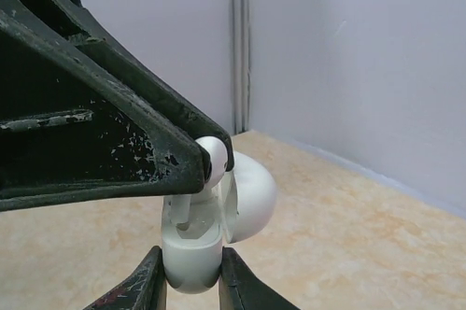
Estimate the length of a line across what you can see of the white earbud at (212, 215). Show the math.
Actual span ≈ 5.2 cm
Opposite edges: (173, 286), (247, 155)
Span in pixels = √((247 − 173)² + (286 − 155)²) = 150 px
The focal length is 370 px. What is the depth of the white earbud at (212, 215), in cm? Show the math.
Depth = focal length × actual span ÷ span in pixels = 370 × 5.2 ÷ 150 = 12.8 cm
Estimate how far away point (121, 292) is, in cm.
9.6
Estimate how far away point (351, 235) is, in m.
0.53
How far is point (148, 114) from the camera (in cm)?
9.7
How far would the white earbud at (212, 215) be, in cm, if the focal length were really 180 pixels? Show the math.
Depth = focal length × actual span ÷ span in pixels = 180 × 5.2 ÷ 150 = 6.2 cm
